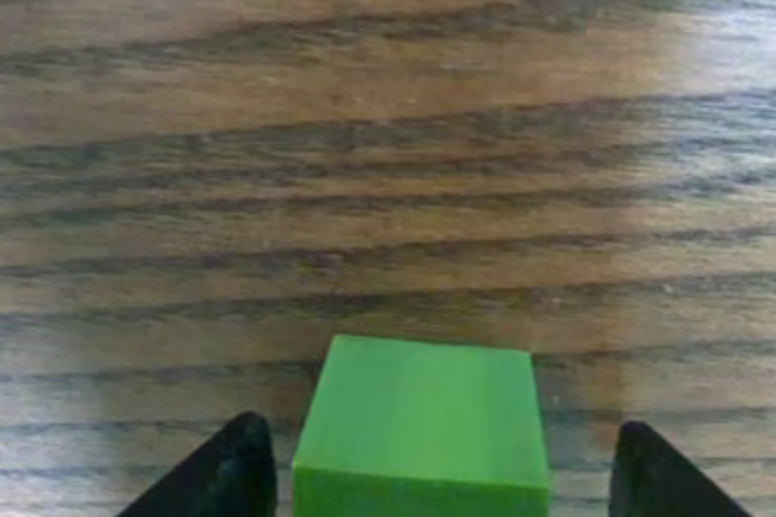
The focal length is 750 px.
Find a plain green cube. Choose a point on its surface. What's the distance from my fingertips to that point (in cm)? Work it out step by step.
Where the fingertips would meet: at (438, 459), depth ~ 9.9 cm
Plain green cube: at (422, 486), depth ~ 7.3 cm
Forward = object depth - fingertip depth = 7.3 - 9.9 = -2.6 cm
Right of the fingertips ~ -0.2 cm
Down from the fingertips ~ -0.6 cm
Distance = sqrt(forward**2 + right**2 + down**2) = sqrt((-2.6)**2 + (-0.2)**2 + (-0.6)**2) = 2.7 cm
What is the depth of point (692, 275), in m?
0.10
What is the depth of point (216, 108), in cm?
8.8
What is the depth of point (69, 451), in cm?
10.6
